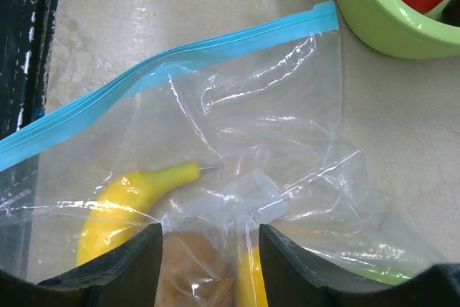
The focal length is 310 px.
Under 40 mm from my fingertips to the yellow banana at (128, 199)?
No
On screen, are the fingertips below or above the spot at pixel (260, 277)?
Above
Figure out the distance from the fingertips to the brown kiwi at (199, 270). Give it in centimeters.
5.7 cm
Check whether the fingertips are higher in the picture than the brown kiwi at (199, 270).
Yes
